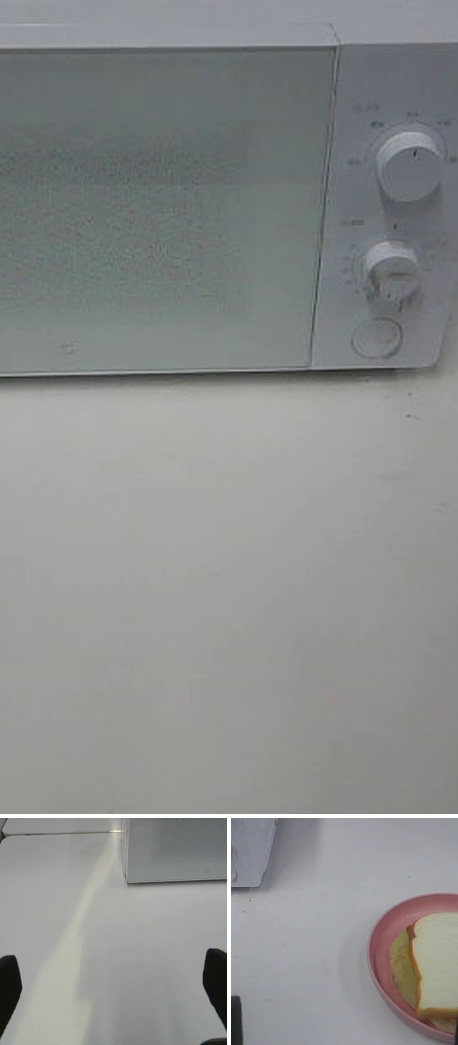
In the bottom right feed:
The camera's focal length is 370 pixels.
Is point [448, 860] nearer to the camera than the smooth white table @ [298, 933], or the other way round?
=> the smooth white table @ [298, 933]
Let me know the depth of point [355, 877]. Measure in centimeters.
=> about 57.1 centimeters
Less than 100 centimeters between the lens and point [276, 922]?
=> yes
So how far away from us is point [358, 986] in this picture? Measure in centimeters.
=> about 43.5 centimeters
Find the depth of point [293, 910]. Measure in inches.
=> about 20.7 inches
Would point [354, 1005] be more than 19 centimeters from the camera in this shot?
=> yes
